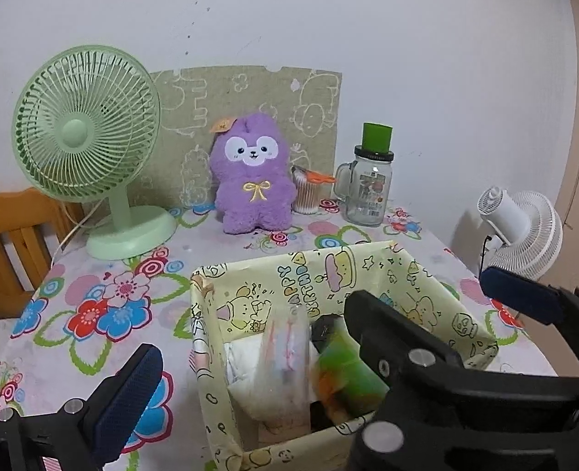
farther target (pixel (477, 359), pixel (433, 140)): Pixel (433, 140)
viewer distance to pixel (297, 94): 51.7cm
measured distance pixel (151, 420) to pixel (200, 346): 11.7cm
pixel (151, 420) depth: 18.1cm
